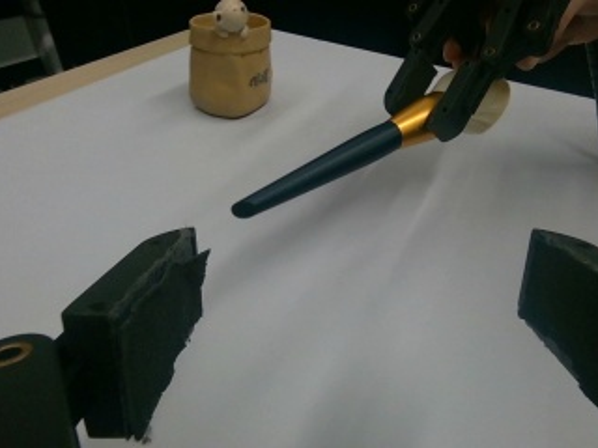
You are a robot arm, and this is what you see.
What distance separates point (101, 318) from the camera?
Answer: about 63 mm
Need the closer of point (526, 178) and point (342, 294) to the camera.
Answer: point (342, 294)
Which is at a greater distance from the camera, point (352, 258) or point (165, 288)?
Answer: point (352, 258)
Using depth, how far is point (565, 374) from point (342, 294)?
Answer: about 125 mm
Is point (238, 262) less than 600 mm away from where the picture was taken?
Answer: yes
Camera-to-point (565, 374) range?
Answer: about 203 mm
